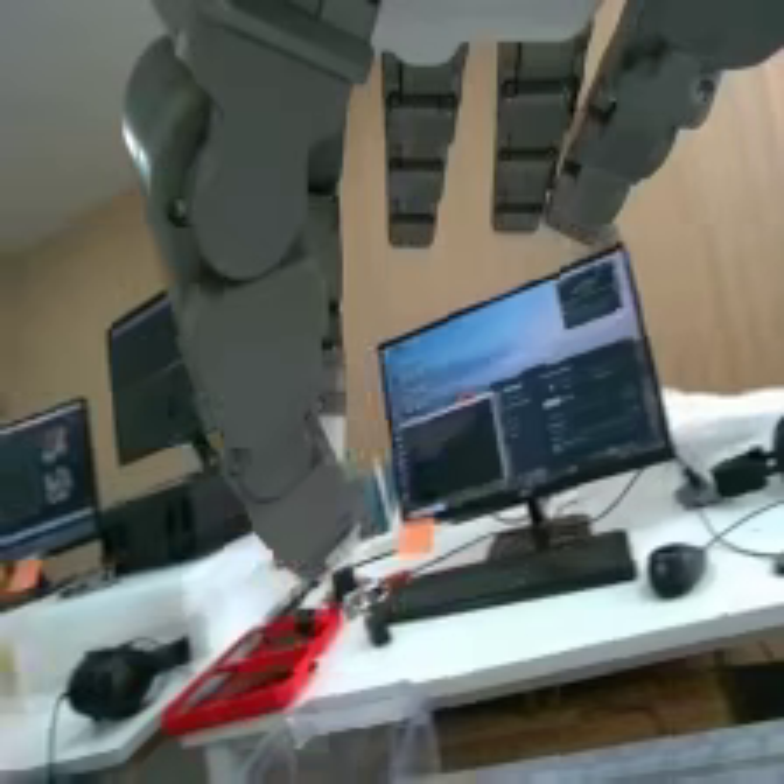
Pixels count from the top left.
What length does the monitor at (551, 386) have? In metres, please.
That's around 0.527 m.
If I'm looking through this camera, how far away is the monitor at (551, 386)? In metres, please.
I'd estimate 0.961 m.
